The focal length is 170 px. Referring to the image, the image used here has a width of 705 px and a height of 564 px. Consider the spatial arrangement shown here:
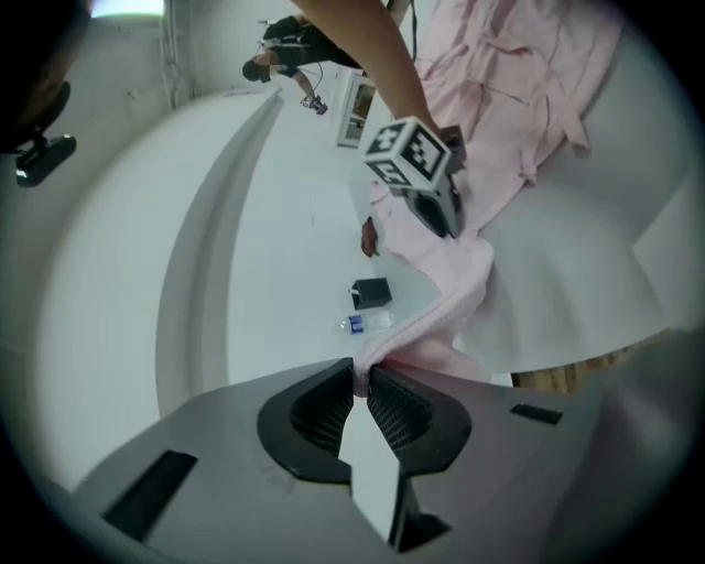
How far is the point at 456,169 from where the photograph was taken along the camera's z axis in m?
0.19

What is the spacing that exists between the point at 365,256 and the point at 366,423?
24.58 inches

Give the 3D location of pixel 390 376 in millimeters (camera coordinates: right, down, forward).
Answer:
(20, 55, 87)

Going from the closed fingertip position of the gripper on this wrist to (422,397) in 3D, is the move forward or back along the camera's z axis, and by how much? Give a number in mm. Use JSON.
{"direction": "back", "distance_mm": 47}

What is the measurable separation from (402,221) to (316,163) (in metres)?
0.84

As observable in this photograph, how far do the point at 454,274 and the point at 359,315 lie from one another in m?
0.32

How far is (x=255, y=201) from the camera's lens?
67.6cm

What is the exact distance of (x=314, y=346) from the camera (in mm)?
500

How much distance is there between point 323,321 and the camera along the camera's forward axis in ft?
1.78

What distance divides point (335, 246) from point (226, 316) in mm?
486

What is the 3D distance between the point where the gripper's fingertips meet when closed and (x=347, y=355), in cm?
44.7

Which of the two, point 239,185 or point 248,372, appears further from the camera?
point 239,185

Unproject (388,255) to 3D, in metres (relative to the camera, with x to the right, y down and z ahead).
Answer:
(0.113, -0.090, 0.568)

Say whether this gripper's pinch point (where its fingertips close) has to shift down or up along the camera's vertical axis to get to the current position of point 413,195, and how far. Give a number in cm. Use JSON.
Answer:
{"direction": "up", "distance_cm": 19.2}

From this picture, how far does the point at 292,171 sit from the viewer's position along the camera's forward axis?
0.83 metres

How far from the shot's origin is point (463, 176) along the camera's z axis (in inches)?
9.89

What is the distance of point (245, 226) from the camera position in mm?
609

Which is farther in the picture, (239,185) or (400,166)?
(239,185)

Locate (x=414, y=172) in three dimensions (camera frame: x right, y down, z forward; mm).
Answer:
(66, -121, 161)

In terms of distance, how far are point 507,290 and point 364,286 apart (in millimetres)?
401

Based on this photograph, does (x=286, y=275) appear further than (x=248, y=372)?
Yes

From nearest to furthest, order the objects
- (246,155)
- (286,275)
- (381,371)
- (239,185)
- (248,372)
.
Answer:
(381,371) → (248,372) → (286,275) → (239,185) → (246,155)

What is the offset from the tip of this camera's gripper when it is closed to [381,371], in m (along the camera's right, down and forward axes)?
(0.008, 0.002, -0.017)

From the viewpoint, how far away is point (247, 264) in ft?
1.80

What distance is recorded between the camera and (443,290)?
340 millimetres

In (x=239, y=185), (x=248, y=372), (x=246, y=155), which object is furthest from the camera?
(x=246, y=155)

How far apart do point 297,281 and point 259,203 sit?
45.6 cm
